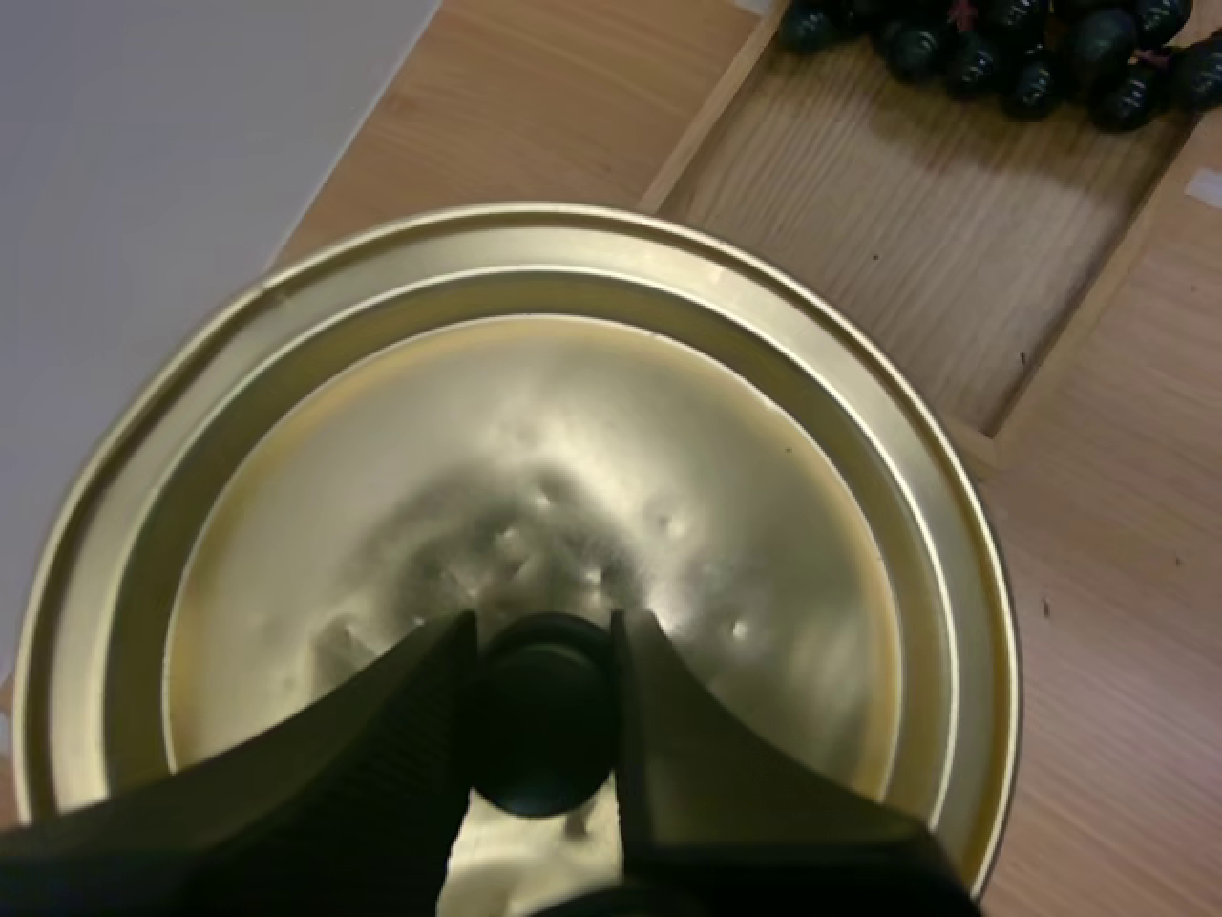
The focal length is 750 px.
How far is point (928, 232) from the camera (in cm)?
27.4
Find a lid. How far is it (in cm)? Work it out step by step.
Pixel: (506, 411)
Edges: (71, 493), (1000, 564)
Size in pixels = √((1000 - 71)² + (564 - 493)²) = 932 px
Physical size ≈ 16.1 cm
Depth = focal length · physical size / size in pixels = 750 · 16.1 / 932 = 13.0 cm
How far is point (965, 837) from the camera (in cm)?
12.3
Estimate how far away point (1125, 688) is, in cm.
24.8
